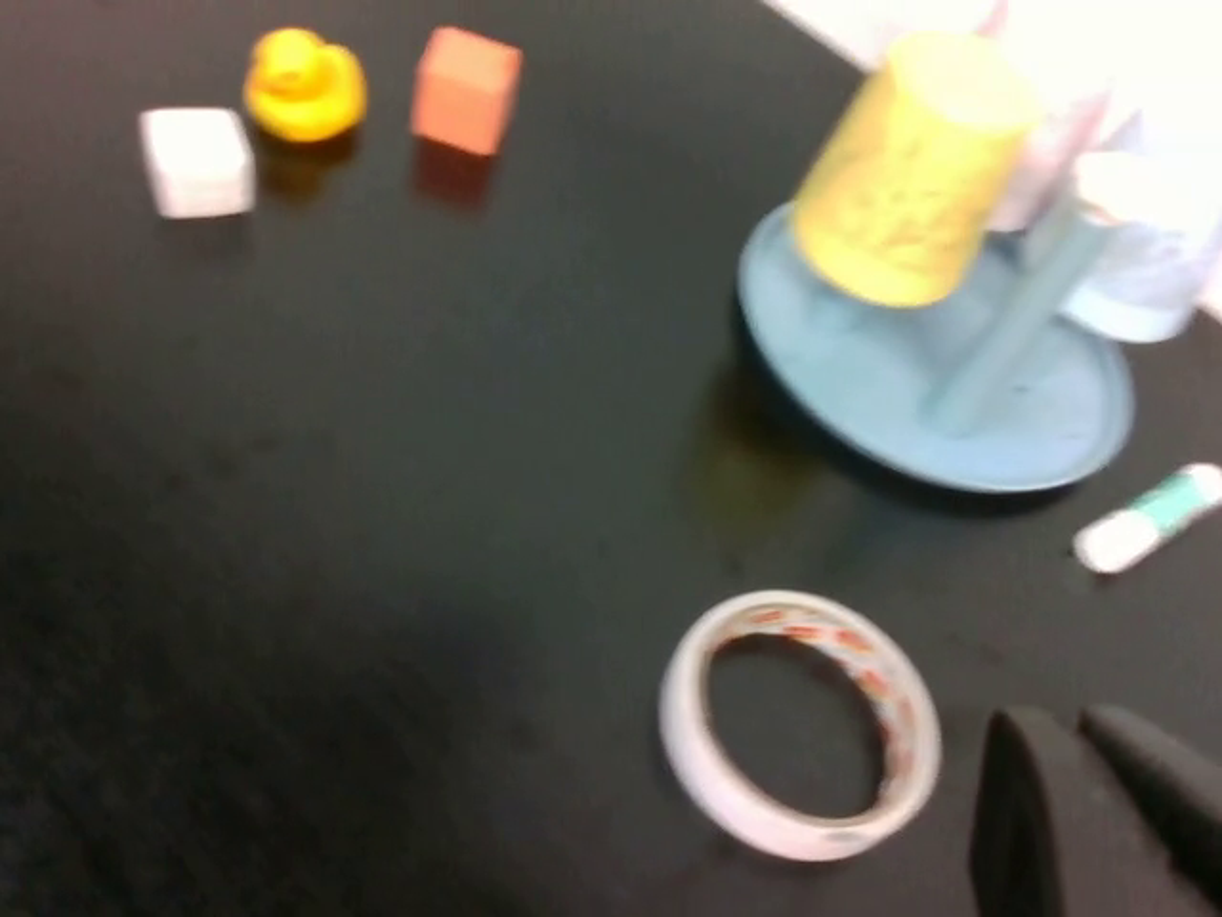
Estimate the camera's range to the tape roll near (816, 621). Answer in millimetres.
409 mm
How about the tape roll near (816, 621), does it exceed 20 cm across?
no
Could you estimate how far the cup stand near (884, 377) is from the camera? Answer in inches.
19.8 in
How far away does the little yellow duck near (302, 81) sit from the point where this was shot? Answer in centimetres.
48.6 cm
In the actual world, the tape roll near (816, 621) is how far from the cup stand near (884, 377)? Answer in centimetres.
14.2 cm
